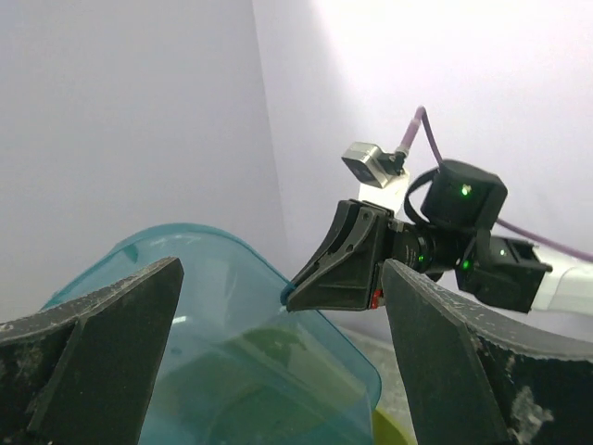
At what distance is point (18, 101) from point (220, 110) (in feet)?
1.288

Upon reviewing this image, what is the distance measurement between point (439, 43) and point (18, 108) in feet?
2.356

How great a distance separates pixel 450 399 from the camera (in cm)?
8.9

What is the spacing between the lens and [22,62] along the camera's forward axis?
0.547 m

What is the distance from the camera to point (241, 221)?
3.151 feet

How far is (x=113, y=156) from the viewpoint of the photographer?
0.677 meters

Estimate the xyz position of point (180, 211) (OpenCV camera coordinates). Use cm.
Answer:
(-25.7, -2.9, 81.0)

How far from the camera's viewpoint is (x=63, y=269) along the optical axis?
0.642 metres

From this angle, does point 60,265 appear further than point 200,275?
Yes

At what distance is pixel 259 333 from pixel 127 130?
0.551 m

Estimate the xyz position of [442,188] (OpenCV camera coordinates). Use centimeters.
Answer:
(14.9, -3.7, 36.6)

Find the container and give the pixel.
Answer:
[213, 352]

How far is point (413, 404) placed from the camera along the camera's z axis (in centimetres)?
11.4

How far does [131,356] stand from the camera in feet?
0.348

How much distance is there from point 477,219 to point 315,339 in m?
0.204

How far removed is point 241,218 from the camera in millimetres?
958

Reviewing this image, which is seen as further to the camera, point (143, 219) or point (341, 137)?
point (341, 137)

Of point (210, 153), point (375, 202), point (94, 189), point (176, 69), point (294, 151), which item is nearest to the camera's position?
point (375, 202)
